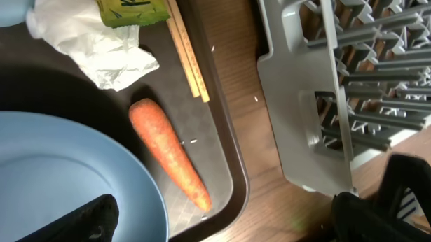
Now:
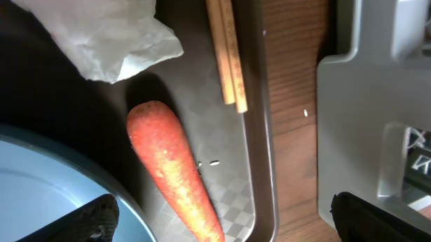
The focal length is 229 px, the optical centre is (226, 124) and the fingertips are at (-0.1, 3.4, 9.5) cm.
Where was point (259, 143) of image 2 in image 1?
[222, 122]
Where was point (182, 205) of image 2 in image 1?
[172, 168]
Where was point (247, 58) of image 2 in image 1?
[203, 65]
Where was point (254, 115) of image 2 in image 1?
[216, 103]
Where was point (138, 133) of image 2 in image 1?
[136, 118]
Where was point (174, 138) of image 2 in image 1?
[160, 119]
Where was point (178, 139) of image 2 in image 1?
[163, 120]
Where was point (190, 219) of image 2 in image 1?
[180, 178]
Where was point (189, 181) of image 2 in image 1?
[174, 149]
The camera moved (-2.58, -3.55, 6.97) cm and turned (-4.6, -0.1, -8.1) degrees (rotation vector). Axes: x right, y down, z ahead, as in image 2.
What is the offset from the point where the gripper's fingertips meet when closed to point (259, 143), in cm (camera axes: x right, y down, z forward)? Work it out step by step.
Match in image 1: (222, 122)
Lens distortion: small
Without the rotation = (222, 122) rotated by (4.6, 0.1, 8.1) degrees = (224, 103)
Shift in y = 103 - 143 = -40 px
Pixels from centre = 103 - 124 = -21 px
Depth = (focal length * move down - pixels from centre * move ahead) / shift = (229 * (-3.55) - (-21) * 6.97) / (-40) = (-812.95 - (-146.37)) / (-40) = -666.58 / (-40) = 16.7 cm
Right of the camera = (x - centre x) * depth / focal length = (259 - 226) * 16.7 / 229 = 2.4 cm
Down from the camera = (y - centre y) * depth / focal length = (143 - 124) * 16.7 / 229 = 1.4 cm
From the fingertips = (right, down, depth) - fingertips = (2.4, 1.4, 16.7) - (-0.1, 3.4, 9.5) = (2.5, -2.0, 7.2) cm
Is that point where the fingertips would close? no
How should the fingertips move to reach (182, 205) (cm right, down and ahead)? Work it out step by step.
Match in image 1: (172, 168)
Lens distortion: small
Without the rotation = (172, 168) rotated by (4.6, 0.1, 8.1) degrees = (169, 141)
Shift in y = 141 - 205 = -64 px
Pixels from centre = 141 - 124 = 17 px
Depth = (focal length * move down - pixels from centre * move ahead) / shift = (229 * (-3.55) - 17 * 6.97) / (-64) = (-812.95 - 118.49) / (-64) = -931.44 / (-64) = 14.6 cm
Right of the camera = (x - centre x) * depth / focal length = (182 - 226) * 14.6 / 229 = -2.8 cm
Down from the camera = (y - centre y) * depth / focal length = (205 - 124) * 14.6 / 229 = 5.2 cm
From the fingertips = (right, down, depth) - fingertips = (-2.8, 5.2, 14.6) - (-0.1, 3.4, 9.5) = (-2.7, 1.8, 5.1) cm
Is that point where the fingertips would close? no
